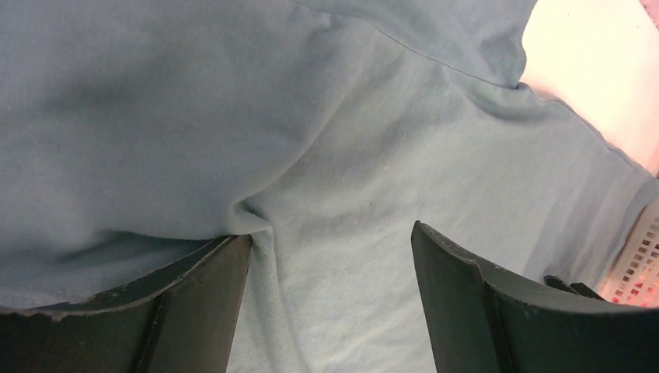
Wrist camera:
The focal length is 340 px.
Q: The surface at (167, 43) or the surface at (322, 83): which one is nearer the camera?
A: the surface at (167, 43)
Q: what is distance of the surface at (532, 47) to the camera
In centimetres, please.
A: about 21.2 centimetres
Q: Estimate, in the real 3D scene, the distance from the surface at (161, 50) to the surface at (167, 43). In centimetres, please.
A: about 0.3 centimetres
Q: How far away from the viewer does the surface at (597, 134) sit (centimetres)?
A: about 29.2 centimetres
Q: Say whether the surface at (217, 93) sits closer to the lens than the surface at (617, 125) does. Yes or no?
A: yes
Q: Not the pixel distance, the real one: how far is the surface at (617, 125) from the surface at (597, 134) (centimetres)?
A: about 4.2 centimetres
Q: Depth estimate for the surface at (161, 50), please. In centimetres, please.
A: about 11.1 centimetres
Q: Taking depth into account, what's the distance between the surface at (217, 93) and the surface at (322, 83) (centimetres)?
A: about 4.2 centimetres
